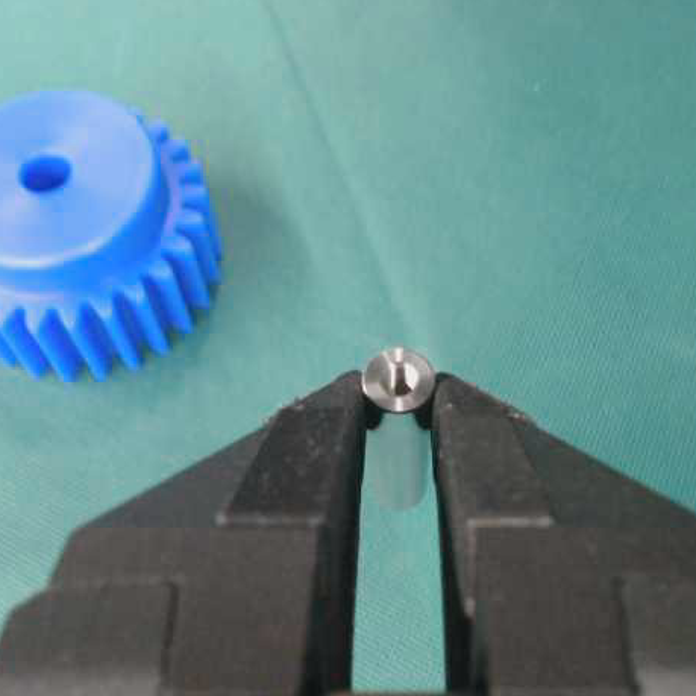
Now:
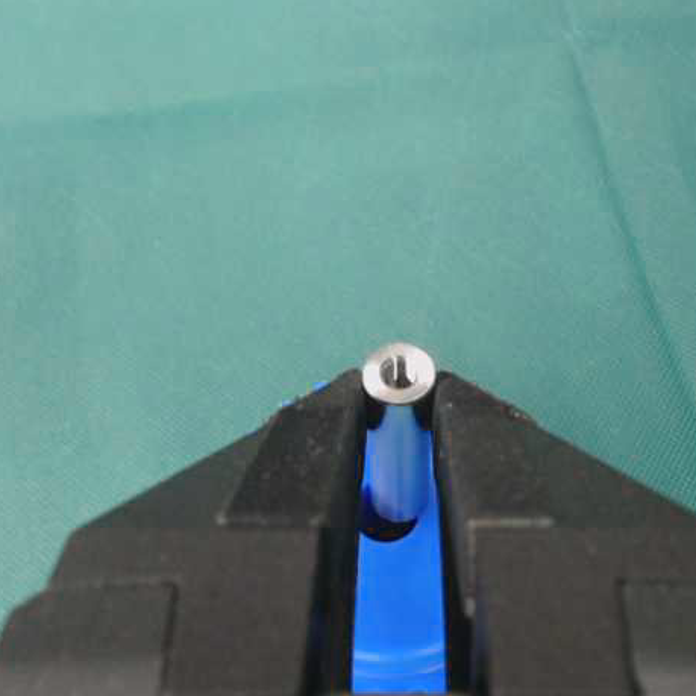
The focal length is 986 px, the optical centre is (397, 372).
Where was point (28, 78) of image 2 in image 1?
out of view
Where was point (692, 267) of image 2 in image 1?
[325, 39]
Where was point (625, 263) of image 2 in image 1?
[273, 42]
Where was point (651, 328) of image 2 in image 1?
[293, 84]
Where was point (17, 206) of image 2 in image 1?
out of view
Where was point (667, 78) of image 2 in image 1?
out of view
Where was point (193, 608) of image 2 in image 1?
on the gripper
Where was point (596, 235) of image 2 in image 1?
[251, 26]
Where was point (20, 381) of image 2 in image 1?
out of view
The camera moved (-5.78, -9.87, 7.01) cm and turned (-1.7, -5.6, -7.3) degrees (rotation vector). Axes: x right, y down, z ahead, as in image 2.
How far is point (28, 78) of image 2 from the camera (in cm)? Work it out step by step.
Same point in image 1: out of view, so can't triangulate
Depth ≈ 31.7 cm
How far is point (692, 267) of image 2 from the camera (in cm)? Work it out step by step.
Same point in image 1: (325, 39)
Lens distortion: small
Without the rotation = (325, 39) rotated by (1.7, 5.6, 7.3) degrees = (466, 6)
Shift in y = 6 - 267 = -261 px
Pixels from centre = 6 - 372 = -366 px
Depth = (focal length × move down - pixels from centre × move ahead) / shift = (986 × (-9.87) - (-366) × 7.01) / (-261) = (-9731.82 - (-2565.66)) / (-261) = -7166.16 / (-261) = 27.5 cm
